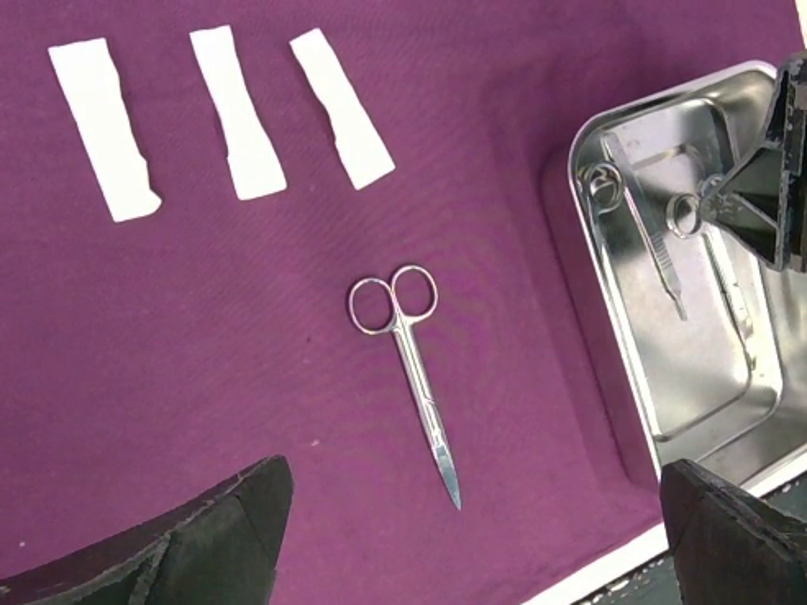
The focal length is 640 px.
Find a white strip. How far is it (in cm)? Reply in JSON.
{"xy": [82, 64], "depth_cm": 26.5}
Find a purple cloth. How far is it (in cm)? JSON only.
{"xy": [130, 361], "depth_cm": 29.0}
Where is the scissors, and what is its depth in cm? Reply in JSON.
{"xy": [401, 323], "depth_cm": 33.8}
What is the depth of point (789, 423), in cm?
44.0
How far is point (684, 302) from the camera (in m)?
0.412
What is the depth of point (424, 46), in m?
0.321
